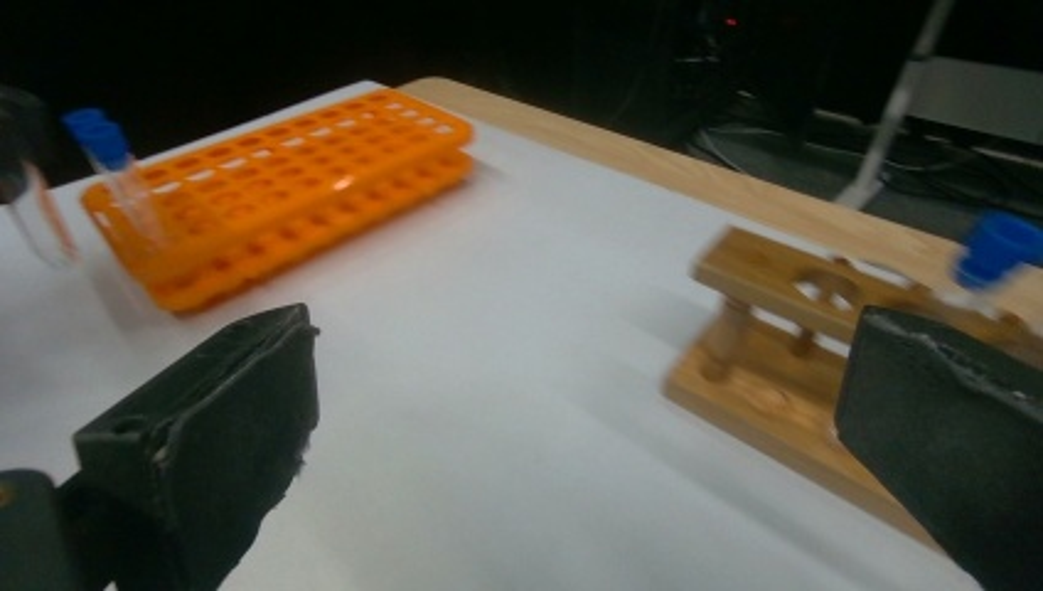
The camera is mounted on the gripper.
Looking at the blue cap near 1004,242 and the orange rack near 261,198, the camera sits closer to the blue cap.
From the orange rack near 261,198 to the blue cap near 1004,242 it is 14.0 in.
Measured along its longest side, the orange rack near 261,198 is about 9.3 in.
